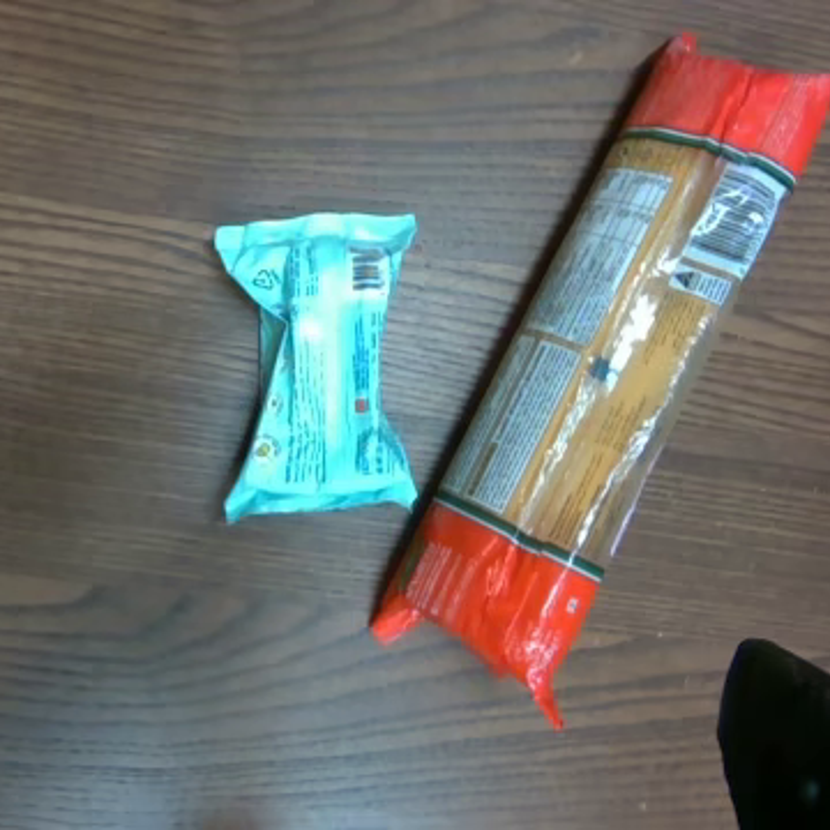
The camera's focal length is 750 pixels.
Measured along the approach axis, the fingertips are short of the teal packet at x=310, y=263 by 0.229 meters.
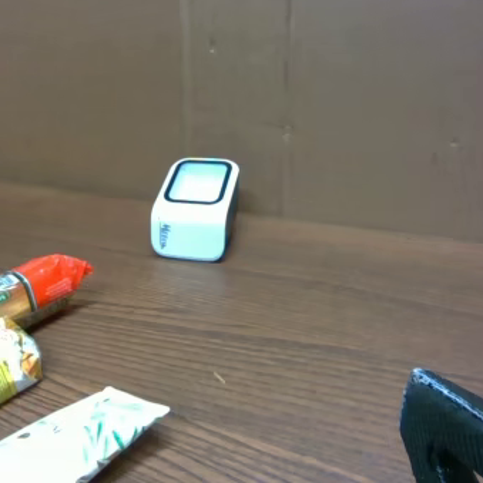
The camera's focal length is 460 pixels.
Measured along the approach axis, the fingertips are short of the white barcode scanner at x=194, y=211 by 0.413 meters.
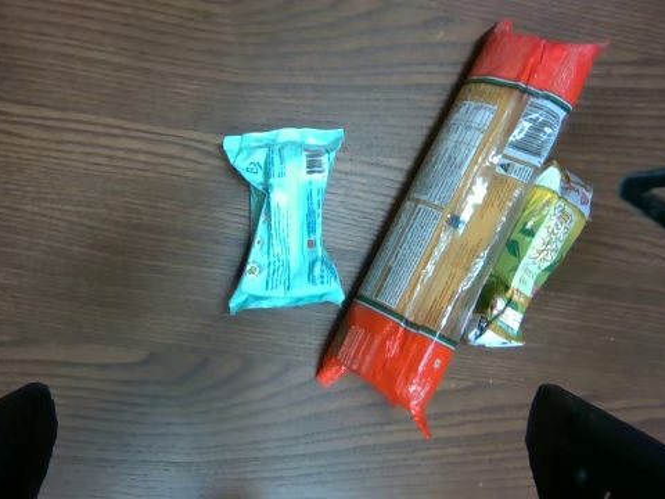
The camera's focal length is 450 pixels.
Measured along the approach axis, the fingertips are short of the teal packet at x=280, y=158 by 0.229 meters.
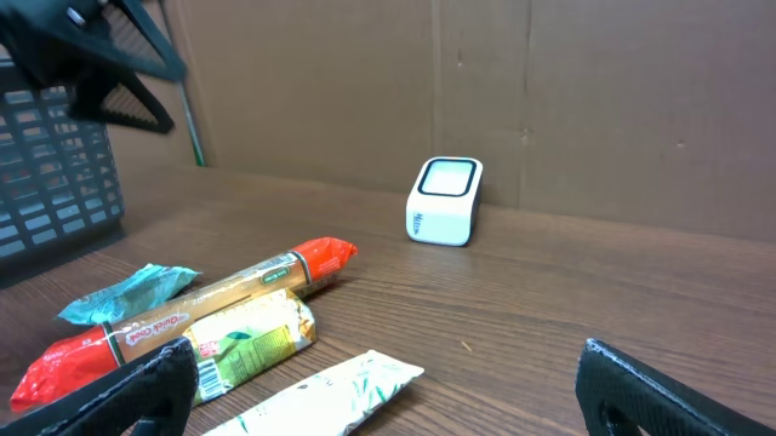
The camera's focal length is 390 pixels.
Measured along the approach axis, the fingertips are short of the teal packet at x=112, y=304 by 0.259 meters.
